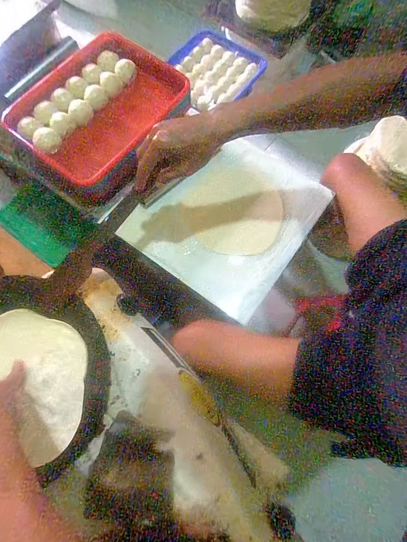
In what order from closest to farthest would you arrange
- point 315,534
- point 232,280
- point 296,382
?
point 315,534 < point 296,382 < point 232,280

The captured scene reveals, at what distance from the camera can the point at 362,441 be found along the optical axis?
1.622ft

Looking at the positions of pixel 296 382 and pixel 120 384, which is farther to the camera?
pixel 296 382

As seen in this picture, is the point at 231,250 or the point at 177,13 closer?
the point at 231,250

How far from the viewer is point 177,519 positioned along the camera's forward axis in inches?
16.38

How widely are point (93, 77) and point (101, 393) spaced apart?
681mm

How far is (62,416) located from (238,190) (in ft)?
1.843

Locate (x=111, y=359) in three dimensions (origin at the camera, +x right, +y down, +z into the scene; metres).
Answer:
(-0.155, 0.149, 0.485)

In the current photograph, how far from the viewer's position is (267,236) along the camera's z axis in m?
0.656

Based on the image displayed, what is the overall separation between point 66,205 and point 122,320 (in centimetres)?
30.8

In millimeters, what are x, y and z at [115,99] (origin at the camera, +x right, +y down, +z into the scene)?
(-208, -405, 678)

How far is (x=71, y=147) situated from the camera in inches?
25.94

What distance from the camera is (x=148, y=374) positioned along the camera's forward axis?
1.635 feet

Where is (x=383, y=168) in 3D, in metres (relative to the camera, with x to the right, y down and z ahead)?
(0.443, -0.254, 0.707)

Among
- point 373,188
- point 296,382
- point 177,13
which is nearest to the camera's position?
point 296,382

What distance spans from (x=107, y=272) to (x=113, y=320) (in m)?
0.125

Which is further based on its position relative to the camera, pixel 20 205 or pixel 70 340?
pixel 20 205

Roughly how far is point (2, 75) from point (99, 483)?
87.3 cm

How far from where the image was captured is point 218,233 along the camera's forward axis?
0.653 meters

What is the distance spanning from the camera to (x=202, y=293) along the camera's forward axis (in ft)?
2.005

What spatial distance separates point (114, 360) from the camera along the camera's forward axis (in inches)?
19.13

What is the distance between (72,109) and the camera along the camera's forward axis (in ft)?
2.095

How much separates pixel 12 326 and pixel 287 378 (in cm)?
49.8
